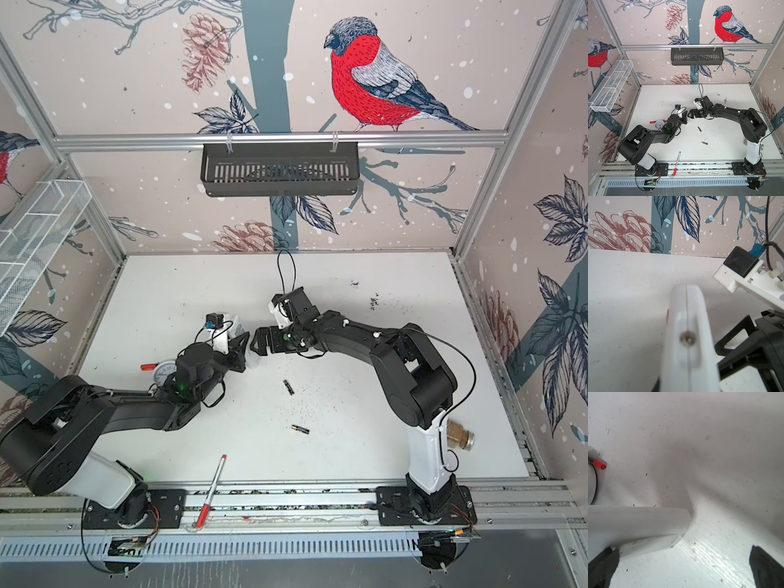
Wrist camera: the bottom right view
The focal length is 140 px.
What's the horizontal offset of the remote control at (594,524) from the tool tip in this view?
Looks like 0.051 m to the left.

